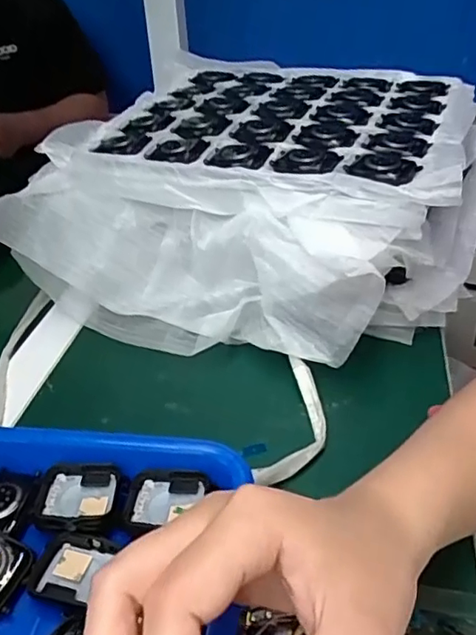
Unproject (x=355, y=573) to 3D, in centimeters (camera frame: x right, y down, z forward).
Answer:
(3.8, 8.3, 18.5)

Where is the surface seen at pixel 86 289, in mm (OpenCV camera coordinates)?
(-118, -22, 434)

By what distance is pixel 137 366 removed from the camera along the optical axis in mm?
433

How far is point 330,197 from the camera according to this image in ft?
1.280

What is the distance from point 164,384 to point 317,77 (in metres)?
0.331

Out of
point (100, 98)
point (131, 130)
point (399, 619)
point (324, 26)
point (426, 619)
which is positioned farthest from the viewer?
point (100, 98)

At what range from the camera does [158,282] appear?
44.4 centimetres

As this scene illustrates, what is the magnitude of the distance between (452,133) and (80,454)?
1.146 ft

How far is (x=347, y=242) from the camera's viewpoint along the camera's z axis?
39.2 cm

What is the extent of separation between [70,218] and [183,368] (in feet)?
0.508

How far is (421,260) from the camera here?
39.9cm

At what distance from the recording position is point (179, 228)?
44.5 centimetres

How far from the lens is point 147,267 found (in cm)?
44.4

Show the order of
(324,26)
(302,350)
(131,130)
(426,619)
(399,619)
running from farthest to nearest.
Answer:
1. (324,26)
2. (131,130)
3. (302,350)
4. (426,619)
5. (399,619)

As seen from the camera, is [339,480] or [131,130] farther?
[131,130]

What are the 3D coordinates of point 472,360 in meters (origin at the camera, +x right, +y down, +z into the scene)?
(0.507, 0.093, 1.243)

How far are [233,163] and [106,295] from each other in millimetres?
140

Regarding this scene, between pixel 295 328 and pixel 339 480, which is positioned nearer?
pixel 339 480

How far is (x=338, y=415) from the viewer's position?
38.5 centimetres

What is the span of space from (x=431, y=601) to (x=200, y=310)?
0.240m

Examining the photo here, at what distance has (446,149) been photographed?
410 millimetres

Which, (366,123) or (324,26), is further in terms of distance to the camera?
(324,26)

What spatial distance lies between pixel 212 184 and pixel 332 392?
17.3cm
